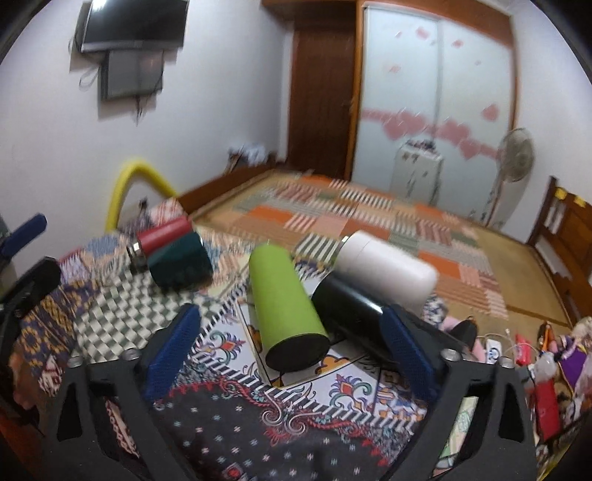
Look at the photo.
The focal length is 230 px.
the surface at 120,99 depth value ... 799 mm
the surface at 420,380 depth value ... 61 mm
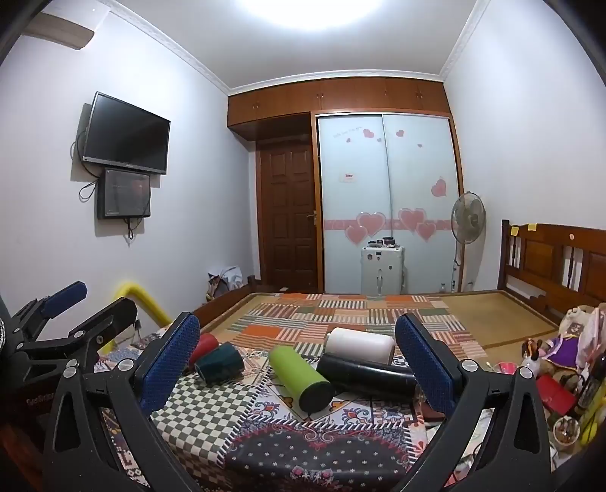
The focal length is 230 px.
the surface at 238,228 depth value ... 2813 mm
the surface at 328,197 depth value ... 2314 mm
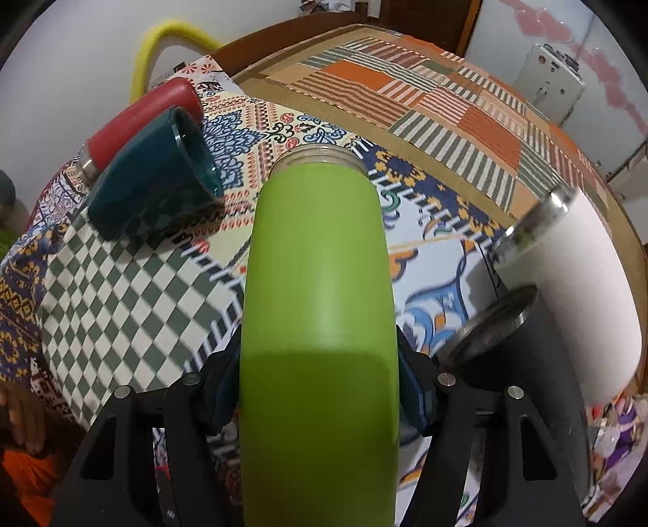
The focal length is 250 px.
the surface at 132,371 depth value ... 120 mm
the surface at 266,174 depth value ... 173 mm
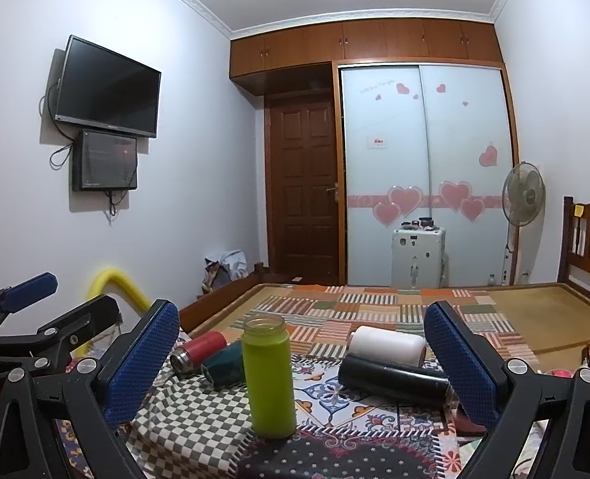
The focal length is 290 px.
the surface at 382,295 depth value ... 1462 mm
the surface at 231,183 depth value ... 2669 mm
